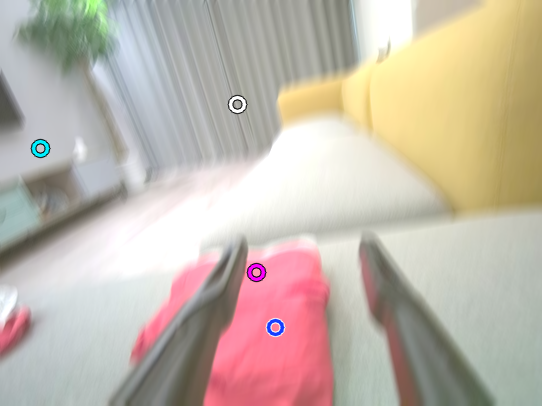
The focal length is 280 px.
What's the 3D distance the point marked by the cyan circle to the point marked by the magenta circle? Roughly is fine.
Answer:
3.14 m
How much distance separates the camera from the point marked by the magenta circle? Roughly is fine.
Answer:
0.27 m
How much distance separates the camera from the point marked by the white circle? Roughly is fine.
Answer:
3.62 m
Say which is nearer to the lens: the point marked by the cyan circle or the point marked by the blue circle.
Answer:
The point marked by the blue circle
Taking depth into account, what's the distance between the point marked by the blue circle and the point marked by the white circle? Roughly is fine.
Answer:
3.69 m
